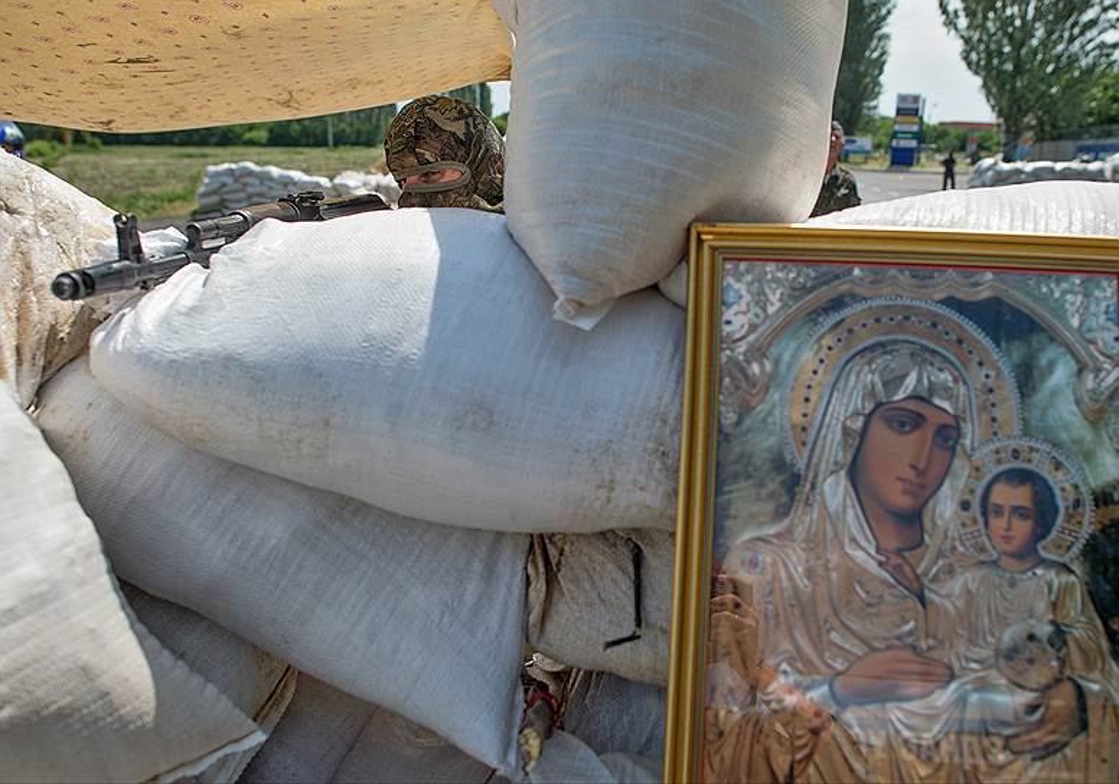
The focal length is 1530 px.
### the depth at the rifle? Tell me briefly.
I'd say 2.05 m.

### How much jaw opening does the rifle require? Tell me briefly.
I'd estimate 0.06 m.

